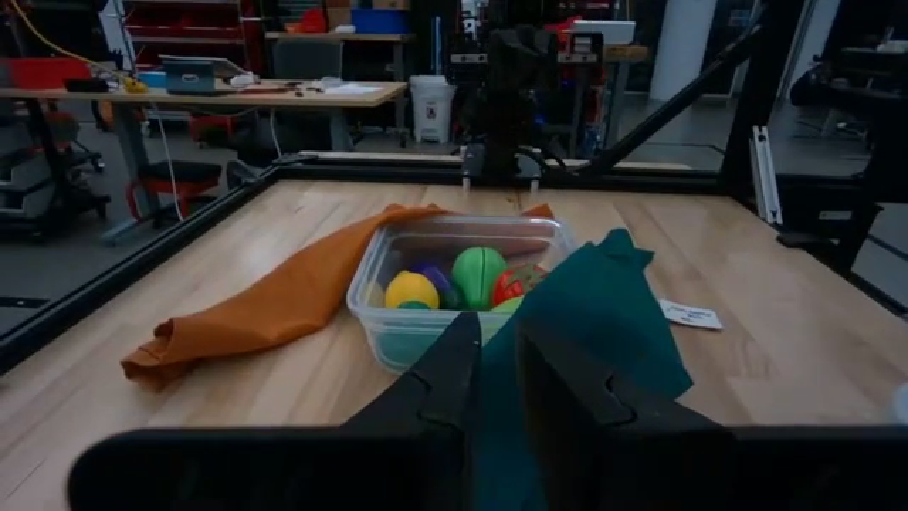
left/right shift for the tupperware @ x=405, y=337 (centimeters; use signs: + is right) = -4
the tupperware @ x=405, y=337 ahead of fingertips along the tool axis (centimeters) = 17
